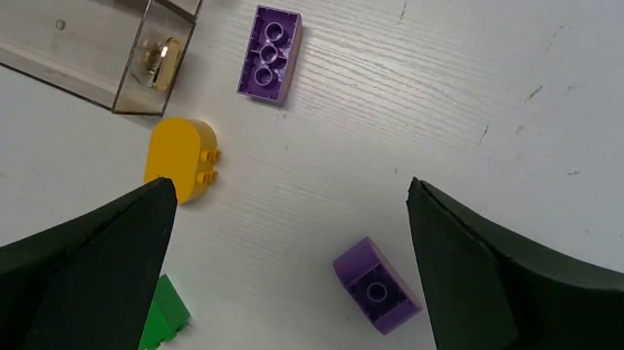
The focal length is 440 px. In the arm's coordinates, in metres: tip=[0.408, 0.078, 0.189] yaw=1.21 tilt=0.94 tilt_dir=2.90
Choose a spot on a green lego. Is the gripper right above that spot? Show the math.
Green lego: at (169, 316)
Where the gripper would land: (338, 174)
Error right in the picture ≈ -0.121 m
Error up in the picture ≈ -0.104 m
Picture right, in the arm's axes = (cos(yaw), sin(yaw)) = (cos(1.21), sin(1.21)) = (0.353, 0.936)
Picture up, in the arm's axes = (-sin(yaw), cos(yaw)) = (-0.936, 0.353)
Move = error right × picture right + error up × picture up = -0.121 × (0.353, 0.936) + (-0.104) × (-0.936, 0.353) = (0.055, -0.150) m
Goal = tip + move = (0.408, 0.078) + (0.055, -0.150) = (0.463, -0.072) m
Distance to move = √(0.055² + (-0.150)²) = 0.160 m
Lined up (within 0.02 m)? 0.160 ≥ 0.02, so no
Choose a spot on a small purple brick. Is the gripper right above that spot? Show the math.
Small purple brick: at (370, 279)
Where the gripper would land: (338, 174)
Error right in the picture ≈ 0.023 m
Error up in the picture ≈ -0.070 m
Picture right, in the arm's axes = (cos(yaw), sin(yaw)) = (cos(1.21), sin(1.21)) = (0.353, 0.936)
Picture up, in the arm's axes = (-sin(yaw), cos(yaw)) = (-0.936, 0.353)
Move = error right × picture right + error up × picture up = 0.023 × (0.353, 0.936) + (-0.070) × (-0.936, 0.353) = (0.074, -0.003) m
Goal = tip + move = (0.408, 0.078) + (0.074, -0.003) = (0.482, 0.075) m
Distance to move = √(0.074² + (-0.003)²) = 0.074 m
Lined up (within 0.02 m)? 0.074 ≥ 0.02, so no
